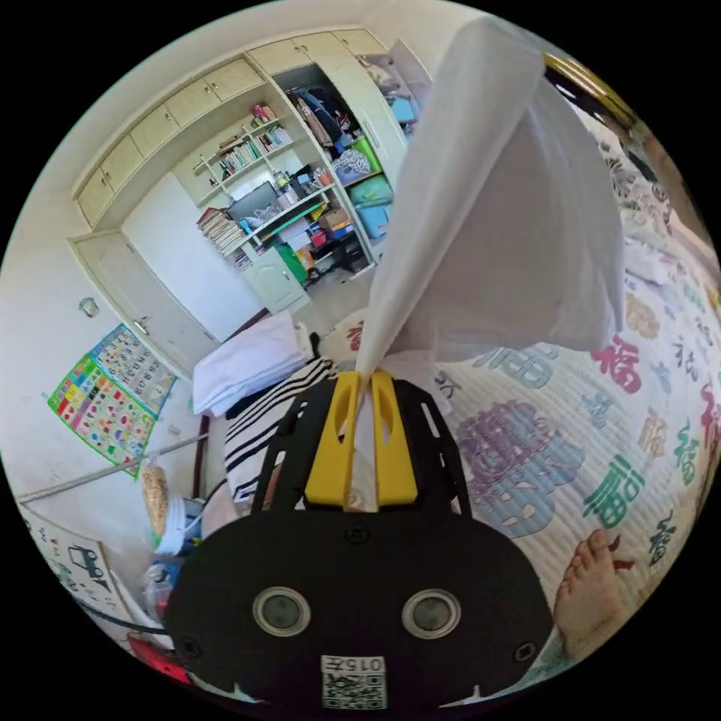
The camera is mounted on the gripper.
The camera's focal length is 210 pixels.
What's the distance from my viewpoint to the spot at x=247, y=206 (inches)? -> 56.6in.
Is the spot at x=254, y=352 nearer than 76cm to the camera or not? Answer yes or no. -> Yes.
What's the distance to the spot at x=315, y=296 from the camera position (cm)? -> 215.8cm.
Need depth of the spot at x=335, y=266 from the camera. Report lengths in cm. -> 231.6cm.
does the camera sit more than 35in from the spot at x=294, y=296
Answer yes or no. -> Yes.
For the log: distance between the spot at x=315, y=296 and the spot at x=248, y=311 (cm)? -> 96.8cm.
